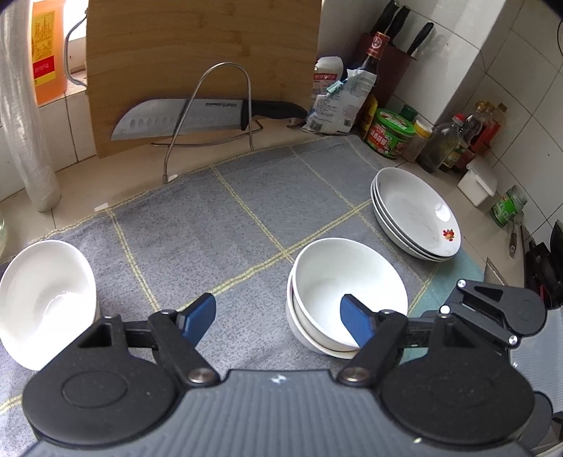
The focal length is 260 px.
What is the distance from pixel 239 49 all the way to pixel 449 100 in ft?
1.685

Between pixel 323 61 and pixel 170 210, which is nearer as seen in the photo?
pixel 170 210

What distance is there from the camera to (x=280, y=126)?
19.05 inches

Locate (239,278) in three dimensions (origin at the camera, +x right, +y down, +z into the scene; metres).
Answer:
(-0.040, 0.043, 0.269)

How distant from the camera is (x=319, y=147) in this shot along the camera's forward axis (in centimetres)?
46.9

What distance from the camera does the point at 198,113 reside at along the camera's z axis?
29.1 centimetres

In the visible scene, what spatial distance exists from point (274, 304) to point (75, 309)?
0.204m

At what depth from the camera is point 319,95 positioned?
44.3 cm

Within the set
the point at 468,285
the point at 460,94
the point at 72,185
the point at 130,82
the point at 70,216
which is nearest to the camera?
the point at 468,285

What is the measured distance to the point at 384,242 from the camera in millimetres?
368

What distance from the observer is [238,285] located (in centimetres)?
26.4

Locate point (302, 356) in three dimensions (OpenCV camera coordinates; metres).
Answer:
(0.024, 0.117, 0.238)

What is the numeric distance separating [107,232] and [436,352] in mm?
301

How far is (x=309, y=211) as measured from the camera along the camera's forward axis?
1.175 feet

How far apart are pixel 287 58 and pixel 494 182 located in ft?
2.293

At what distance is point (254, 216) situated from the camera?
32.5 cm

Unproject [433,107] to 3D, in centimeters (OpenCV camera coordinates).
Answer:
(38.8, -32.5, 51.4)

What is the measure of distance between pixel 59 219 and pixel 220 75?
270mm

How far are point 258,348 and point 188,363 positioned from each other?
7.03 inches

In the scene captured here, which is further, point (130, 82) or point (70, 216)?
point (70, 216)

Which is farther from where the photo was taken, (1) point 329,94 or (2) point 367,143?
(2) point 367,143

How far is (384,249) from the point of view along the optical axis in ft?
1.182

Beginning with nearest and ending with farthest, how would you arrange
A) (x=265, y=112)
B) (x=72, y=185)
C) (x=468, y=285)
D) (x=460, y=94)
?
1. (x=468, y=285)
2. (x=72, y=185)
3. (x=265, y=112)
4. (x=460, y=94)
